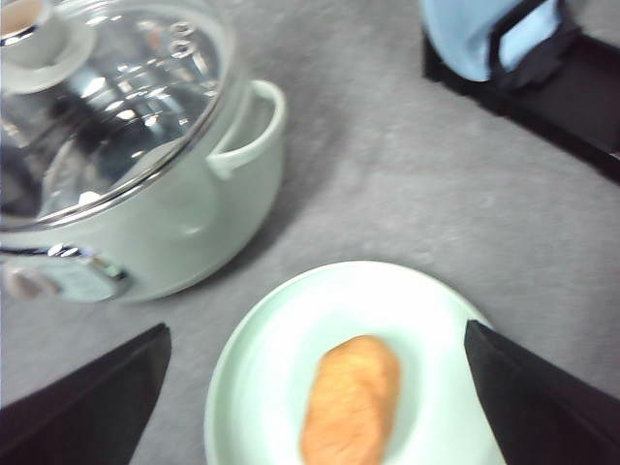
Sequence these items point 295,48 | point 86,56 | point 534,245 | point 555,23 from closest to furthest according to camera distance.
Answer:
point 86,56
point 534,245
point 555,23
point 295,48

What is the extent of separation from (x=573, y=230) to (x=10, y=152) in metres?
0.465

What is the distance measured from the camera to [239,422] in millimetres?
305

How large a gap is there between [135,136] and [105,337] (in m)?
0.195

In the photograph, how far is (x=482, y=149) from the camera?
389 millimetres

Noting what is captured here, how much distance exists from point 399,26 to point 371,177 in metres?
0.210

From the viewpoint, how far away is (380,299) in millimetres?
331

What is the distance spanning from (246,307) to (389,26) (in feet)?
1.162

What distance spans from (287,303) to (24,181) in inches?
10.02

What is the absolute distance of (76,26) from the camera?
291 millimetres

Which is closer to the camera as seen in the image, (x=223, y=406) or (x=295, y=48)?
(x=223, y=406)

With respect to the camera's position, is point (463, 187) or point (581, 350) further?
point (463, 187)

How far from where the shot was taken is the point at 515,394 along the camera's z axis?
98 mm

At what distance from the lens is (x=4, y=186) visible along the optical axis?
0.356m

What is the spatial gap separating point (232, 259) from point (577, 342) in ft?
0.884

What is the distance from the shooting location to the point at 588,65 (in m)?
0.404

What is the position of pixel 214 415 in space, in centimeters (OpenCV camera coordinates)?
(-7.0, 12.3, 29.5)

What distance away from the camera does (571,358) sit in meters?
0.292

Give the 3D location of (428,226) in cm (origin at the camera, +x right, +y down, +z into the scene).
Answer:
(9.1, -0.4, 36.2)

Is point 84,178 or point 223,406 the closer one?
point 223,406

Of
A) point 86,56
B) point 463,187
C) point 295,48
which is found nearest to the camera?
point 86,56

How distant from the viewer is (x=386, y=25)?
50.0 centimetres

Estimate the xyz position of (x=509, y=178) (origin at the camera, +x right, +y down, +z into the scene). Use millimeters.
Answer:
(160, -44, 370)
